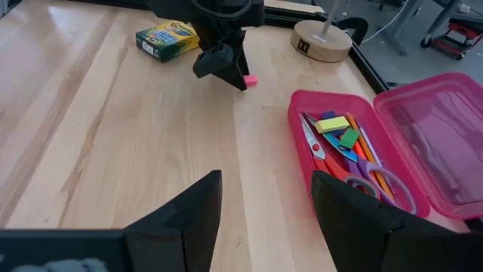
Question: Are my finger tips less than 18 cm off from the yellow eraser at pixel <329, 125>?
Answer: no

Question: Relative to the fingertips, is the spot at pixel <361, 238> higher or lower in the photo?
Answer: lower

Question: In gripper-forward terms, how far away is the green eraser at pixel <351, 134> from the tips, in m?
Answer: 0.253 m

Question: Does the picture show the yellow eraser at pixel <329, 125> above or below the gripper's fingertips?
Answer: above

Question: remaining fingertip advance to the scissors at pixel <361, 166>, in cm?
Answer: 20.2 cm

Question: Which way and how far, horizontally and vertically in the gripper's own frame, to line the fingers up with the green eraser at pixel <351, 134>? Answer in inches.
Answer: right by 6.1 in and down by 2.7 in

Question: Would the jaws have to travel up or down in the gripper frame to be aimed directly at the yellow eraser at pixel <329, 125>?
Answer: down

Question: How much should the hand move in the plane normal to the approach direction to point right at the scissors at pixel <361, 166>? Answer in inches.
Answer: right by 6.0 in and down by 3.8 in

